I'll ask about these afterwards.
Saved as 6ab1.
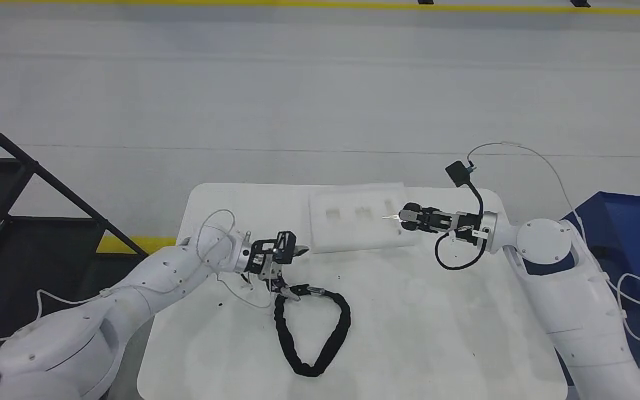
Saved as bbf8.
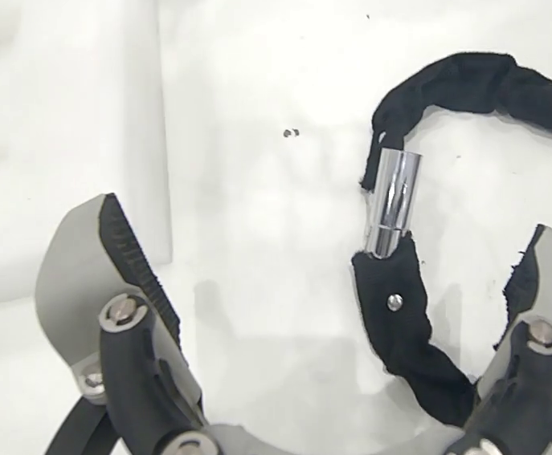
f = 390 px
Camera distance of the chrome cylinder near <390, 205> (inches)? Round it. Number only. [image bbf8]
6

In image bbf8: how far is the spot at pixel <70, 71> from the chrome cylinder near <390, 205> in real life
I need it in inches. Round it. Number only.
7

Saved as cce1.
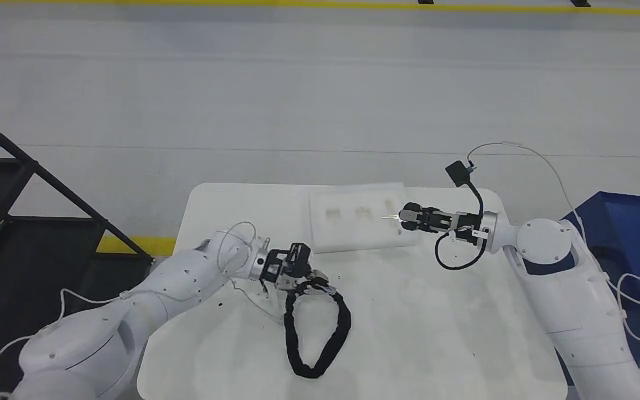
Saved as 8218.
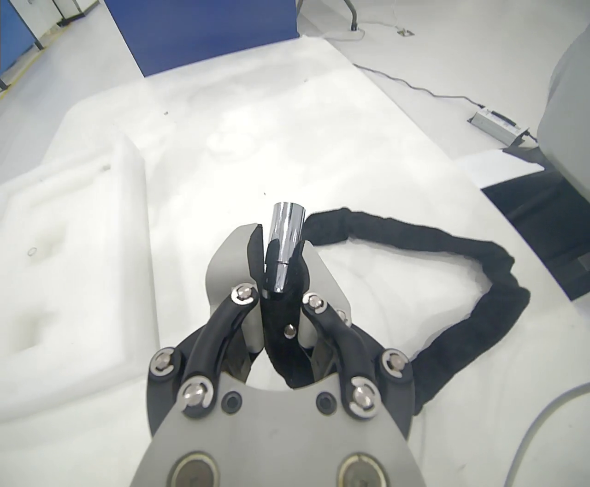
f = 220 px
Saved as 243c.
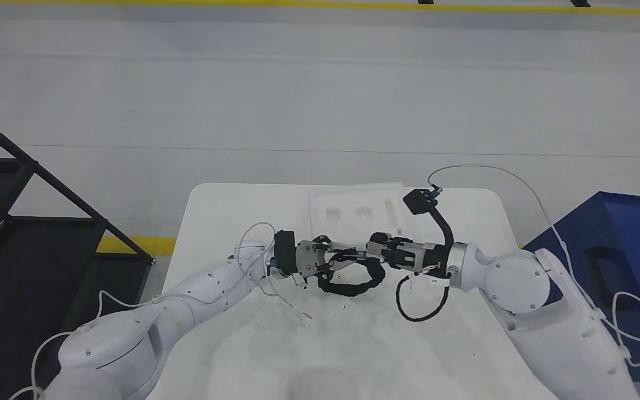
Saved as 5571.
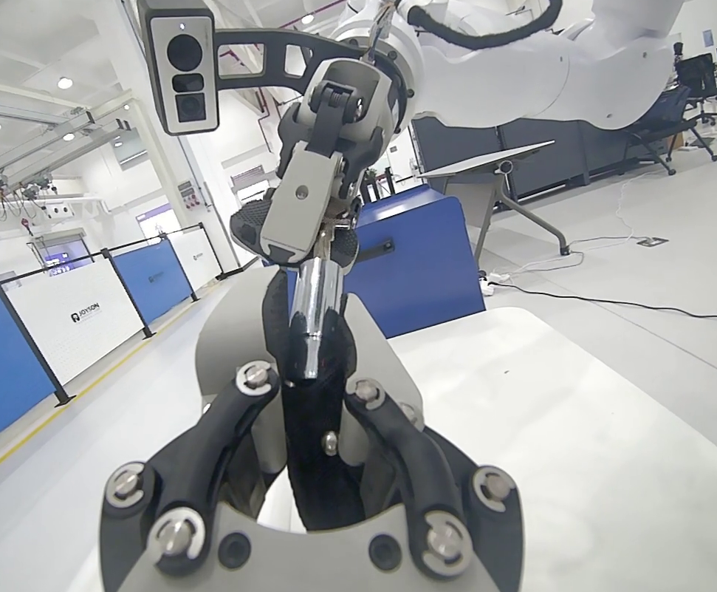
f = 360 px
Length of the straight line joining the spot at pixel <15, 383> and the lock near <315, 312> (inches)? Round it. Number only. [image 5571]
144

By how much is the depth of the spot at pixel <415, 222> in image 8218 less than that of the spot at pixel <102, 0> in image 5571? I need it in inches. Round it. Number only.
147

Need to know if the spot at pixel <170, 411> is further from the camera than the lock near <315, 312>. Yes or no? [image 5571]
Yes.

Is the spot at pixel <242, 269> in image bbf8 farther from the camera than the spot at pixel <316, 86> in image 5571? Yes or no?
Yes.

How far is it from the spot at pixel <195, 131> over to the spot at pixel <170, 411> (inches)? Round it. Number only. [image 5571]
88

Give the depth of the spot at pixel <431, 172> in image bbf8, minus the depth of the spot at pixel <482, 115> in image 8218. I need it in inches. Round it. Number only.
-35

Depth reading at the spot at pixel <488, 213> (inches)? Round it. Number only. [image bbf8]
7

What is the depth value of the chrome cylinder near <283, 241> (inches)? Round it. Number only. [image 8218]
5

